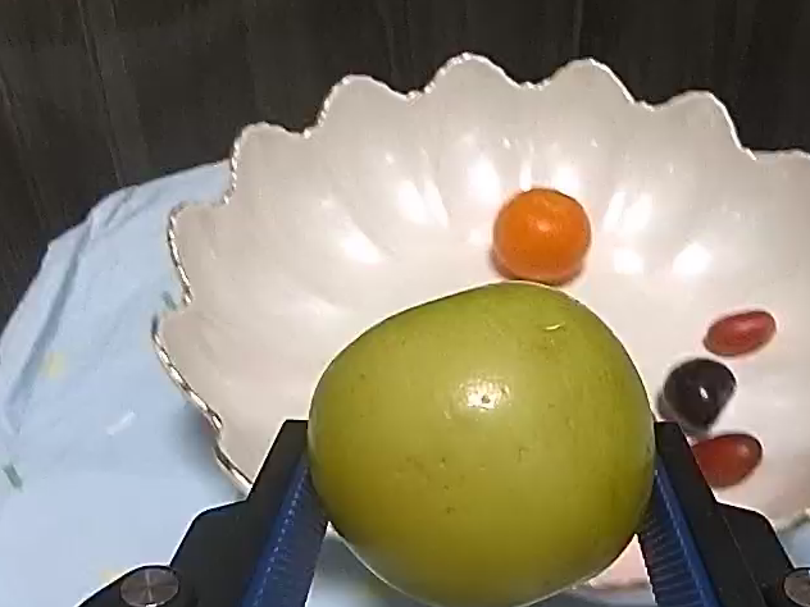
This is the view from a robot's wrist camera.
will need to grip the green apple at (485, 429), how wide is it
Looks like 44 millimeters.
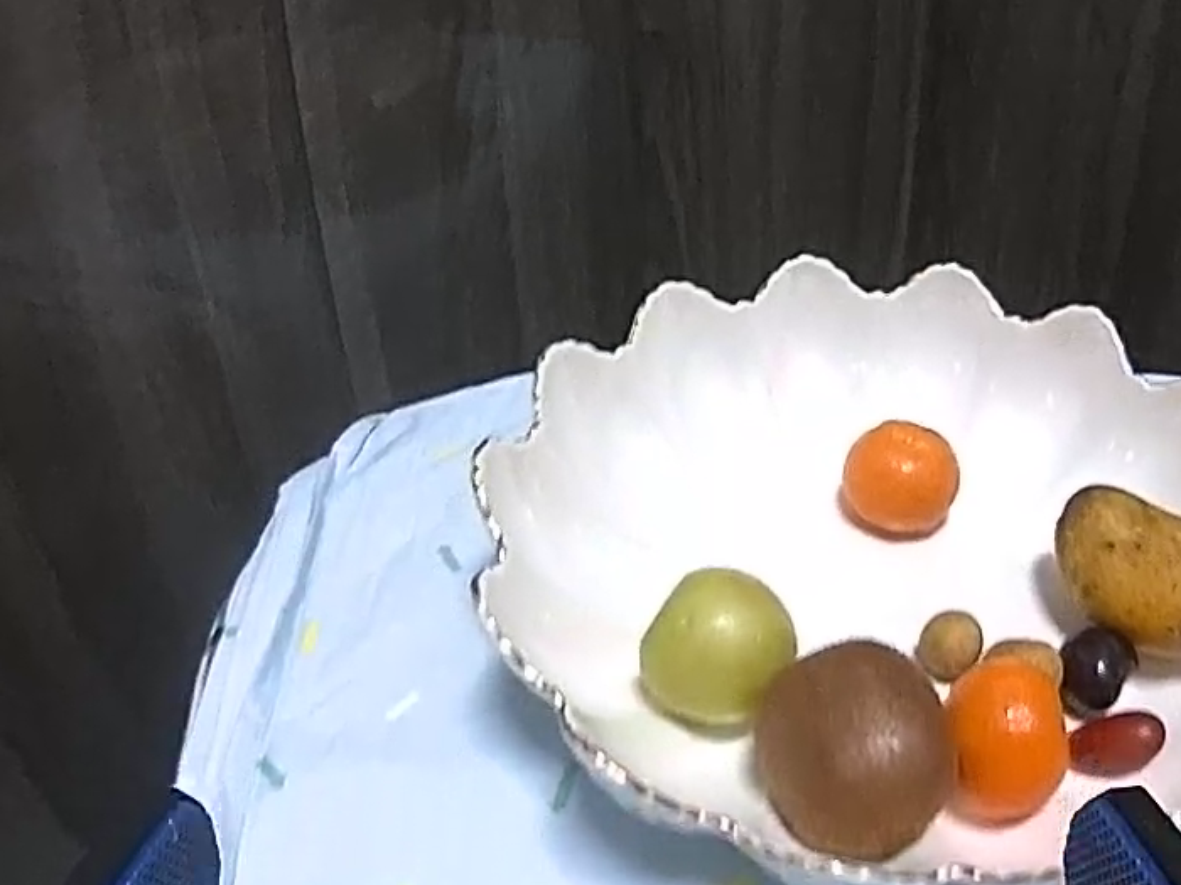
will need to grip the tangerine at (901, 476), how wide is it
Looks like 43 millimeters.
